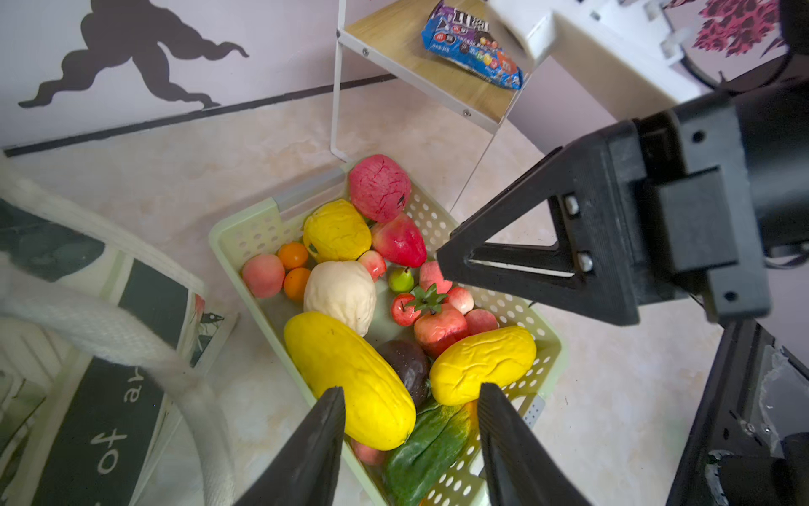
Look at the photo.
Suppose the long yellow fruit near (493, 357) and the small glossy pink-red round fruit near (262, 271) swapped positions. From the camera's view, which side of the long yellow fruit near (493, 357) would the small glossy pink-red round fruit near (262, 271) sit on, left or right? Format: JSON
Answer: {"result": "right"}
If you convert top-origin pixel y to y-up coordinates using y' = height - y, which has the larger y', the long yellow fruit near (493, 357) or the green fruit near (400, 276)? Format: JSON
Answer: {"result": "the green fruit"}
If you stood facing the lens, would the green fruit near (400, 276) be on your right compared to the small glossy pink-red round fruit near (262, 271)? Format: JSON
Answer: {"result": "no"}
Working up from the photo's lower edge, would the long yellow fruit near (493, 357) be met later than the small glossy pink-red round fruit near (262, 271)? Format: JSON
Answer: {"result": "no"}
